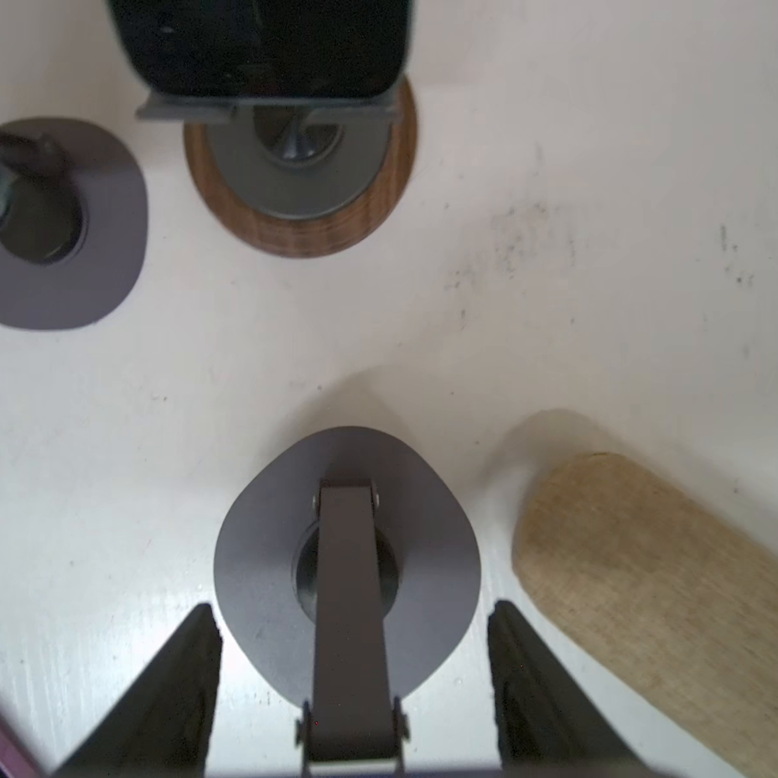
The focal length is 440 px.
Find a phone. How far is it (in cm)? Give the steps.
Pixel: (290, 50)
Edge pixels: (125, 49), (407, 49)
Apparent size = 407 - 125 = 282 px
True size ≈ 7.0 cm
Depth = focal length * true size / apparent size = 440 * 7.0 / 282 = 10.9 cm
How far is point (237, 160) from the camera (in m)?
0.171
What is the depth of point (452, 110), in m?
0.179
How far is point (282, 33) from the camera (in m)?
0.106
